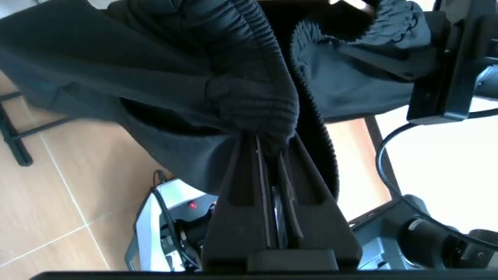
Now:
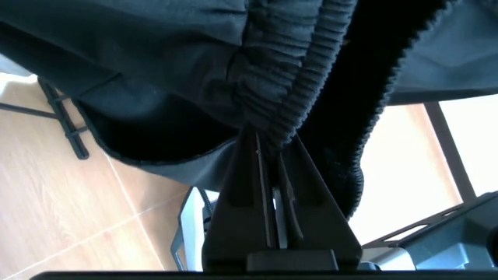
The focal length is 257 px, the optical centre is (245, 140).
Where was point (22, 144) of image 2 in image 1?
out of view
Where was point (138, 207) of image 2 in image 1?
[88, 216]
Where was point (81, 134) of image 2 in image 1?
[23, 139]
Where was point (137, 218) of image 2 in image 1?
[87, 228]
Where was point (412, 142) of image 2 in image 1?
[354, 151]
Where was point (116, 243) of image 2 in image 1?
[62, 256]
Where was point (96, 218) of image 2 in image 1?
[38, 230]
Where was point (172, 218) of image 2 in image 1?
[126, 226]
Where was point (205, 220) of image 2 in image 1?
[162, 227]
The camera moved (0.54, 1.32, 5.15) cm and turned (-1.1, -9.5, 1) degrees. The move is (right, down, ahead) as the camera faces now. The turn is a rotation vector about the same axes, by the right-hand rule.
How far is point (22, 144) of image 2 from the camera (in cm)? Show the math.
In image 1: out of view, so can't triangulate
Estimated depth ≈ 112.6 cm
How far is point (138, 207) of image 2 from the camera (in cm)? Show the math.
In image 1: (88, 216)
Lens distortion: small
With the camera's turn undone = (88, 216) rotated by (1.1, 9.5, -1) degrees = (143, 207)
Shift in x = 143 - 138 = 5 px, too small to triangulate
Estimated depth ≈ 115.9 cm
